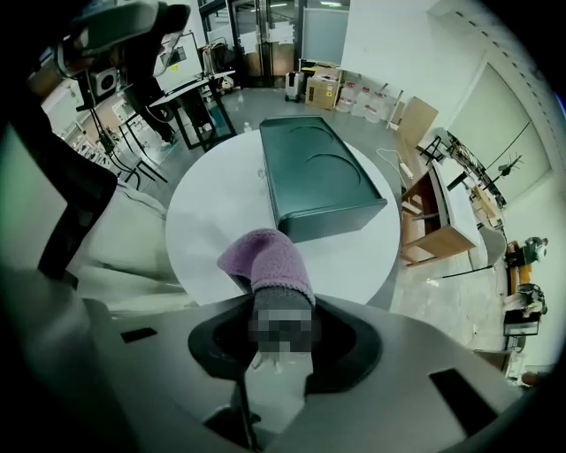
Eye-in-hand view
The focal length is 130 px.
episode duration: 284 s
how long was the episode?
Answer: The episode lasted 284 s.
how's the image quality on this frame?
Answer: It's a wide fisheye view with dark corners, a bit soft, and a small patch near the gripper is pixelated.
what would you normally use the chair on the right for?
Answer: A chair is normally used for sitting on.
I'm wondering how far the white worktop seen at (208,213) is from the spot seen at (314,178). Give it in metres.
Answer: 0.199 m
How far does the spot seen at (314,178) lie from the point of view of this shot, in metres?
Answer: Roughly 0.170 m from the viewpoint.
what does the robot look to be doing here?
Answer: It seems to be handling a purple cloth at a round white table, maybe to wipe something.
